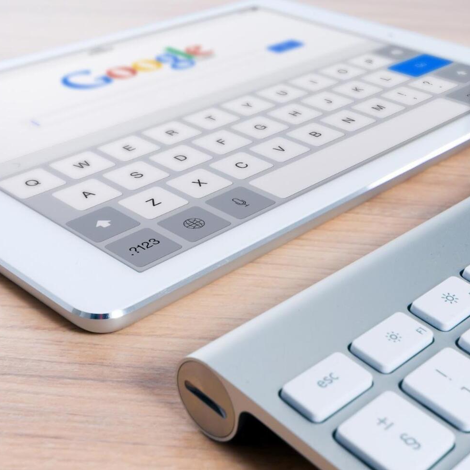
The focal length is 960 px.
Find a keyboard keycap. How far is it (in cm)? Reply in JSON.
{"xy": [395, 439], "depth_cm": 18.3}
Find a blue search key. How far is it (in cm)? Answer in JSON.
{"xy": [419, 65], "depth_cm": 33.8}
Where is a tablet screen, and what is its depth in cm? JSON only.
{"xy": [188, 124], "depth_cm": 29.4}
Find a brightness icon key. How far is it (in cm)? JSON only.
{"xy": [449, 303], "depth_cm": 21.0}
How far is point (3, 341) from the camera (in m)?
0.226
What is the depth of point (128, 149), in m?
0.278
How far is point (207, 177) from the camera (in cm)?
26.3
